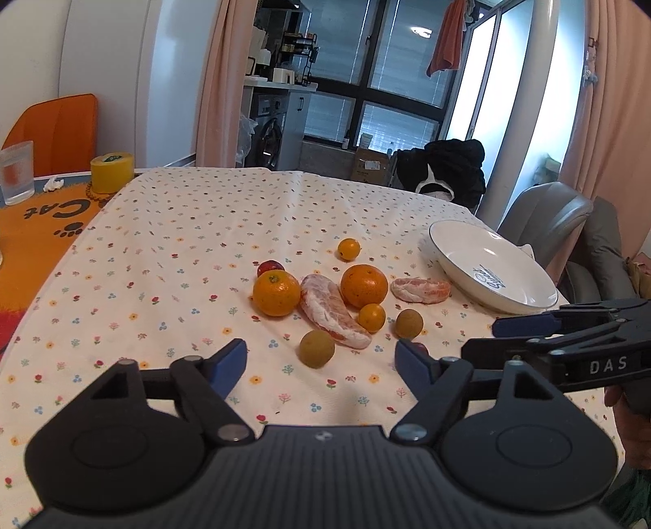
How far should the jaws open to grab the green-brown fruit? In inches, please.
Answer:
roughly 1.0 in
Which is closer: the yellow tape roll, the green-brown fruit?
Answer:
the green-brown fruit
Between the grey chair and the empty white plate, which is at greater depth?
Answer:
the grey chair
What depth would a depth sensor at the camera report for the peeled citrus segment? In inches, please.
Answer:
roughly 9.7 in
